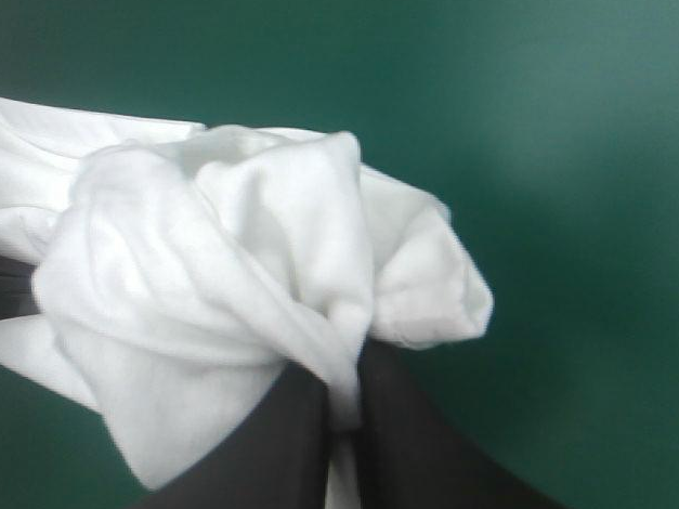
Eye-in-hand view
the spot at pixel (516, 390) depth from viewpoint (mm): 172
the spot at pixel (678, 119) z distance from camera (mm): 138
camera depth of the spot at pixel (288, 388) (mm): 93
